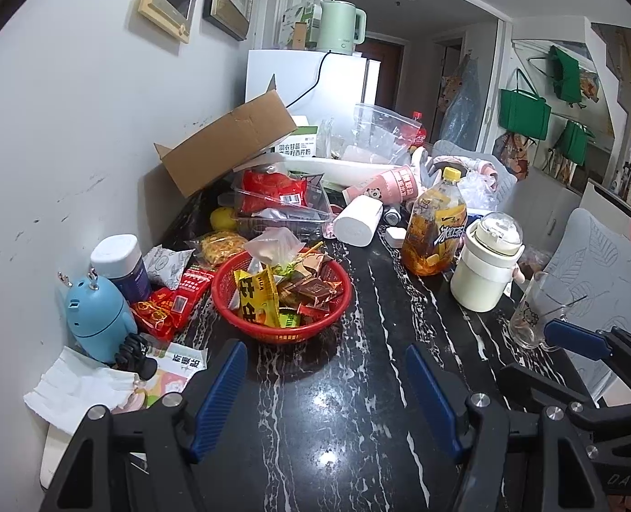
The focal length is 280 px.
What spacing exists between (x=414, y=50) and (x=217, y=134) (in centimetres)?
369.4

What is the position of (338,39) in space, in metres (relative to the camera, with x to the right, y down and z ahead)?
(0.078, -0.833, 0.830)

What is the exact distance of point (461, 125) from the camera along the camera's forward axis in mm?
1833

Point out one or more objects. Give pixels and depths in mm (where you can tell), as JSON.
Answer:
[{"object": "clear tray", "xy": [279, 204]}, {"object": "leaflet", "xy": [174, 368], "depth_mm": 281}, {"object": "blue gadget", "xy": [97, 313], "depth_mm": 229}, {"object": "red mesh basket", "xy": [238, 313]}, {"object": "cream jug", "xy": [488, 268], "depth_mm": 356}, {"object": "iced tea bottle", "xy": [434, 231], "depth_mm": 432}]

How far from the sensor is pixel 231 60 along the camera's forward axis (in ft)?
2.902

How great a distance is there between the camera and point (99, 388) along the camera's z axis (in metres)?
0.211

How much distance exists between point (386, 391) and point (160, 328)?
0.286 m

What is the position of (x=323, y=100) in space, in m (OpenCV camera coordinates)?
(0.027, -0.596, 0.953)

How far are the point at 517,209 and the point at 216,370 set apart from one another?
250.9cm

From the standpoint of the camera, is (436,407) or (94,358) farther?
(94,358)

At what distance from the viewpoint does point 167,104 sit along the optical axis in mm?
476

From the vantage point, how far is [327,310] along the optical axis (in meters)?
0.328

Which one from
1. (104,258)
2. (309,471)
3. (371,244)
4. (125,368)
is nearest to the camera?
(309,471)

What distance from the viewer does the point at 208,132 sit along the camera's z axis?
41.0 centimetres

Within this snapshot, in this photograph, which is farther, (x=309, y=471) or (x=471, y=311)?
(x=471, y=311)

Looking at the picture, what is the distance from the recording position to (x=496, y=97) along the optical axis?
1.447 meters

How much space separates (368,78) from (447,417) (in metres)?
1.149

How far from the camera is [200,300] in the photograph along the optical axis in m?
0.390
